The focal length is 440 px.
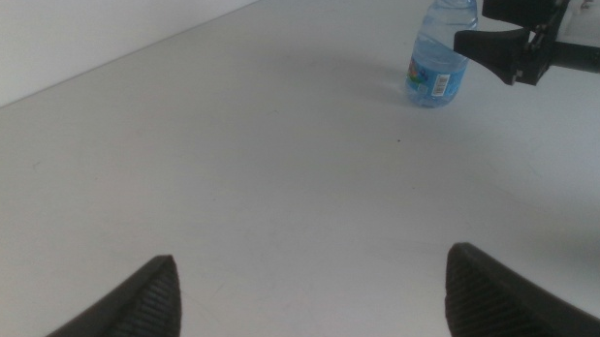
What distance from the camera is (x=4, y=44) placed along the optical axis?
51.5cm

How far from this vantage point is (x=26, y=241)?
43.8 cm

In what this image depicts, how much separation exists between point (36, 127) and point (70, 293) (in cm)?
23.6

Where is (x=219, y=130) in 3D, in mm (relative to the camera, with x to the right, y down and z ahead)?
(-96, -46, 528)

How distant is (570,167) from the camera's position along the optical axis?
48.6 cm

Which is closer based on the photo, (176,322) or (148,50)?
(176,322)

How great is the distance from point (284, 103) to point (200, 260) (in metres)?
0.232

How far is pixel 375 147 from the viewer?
1.673 feet

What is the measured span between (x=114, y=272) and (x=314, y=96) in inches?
12.17

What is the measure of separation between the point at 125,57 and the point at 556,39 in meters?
0.526

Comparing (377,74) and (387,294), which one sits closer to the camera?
(387,294)

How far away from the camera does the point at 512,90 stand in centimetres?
56.7

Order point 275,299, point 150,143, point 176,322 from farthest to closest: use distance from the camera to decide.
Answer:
point 150,143, point 275,299, point 176,322

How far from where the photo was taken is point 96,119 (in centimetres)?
54.3

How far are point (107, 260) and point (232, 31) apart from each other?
14.97 inches

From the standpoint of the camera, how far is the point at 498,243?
42.8 centimetres

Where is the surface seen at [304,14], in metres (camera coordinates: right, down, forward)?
(0.008, -0.239, 0.681)

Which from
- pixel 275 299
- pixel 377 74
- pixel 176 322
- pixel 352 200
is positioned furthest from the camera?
pixel 377 74

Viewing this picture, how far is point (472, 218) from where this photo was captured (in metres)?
0.447

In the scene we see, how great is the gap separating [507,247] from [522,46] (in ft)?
0.626

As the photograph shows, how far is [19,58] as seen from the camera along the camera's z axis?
538 millimetres

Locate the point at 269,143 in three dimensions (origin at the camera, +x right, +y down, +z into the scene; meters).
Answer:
(-0.035, -0.029, 0.514)

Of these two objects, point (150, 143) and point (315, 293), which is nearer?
point (315, 293)
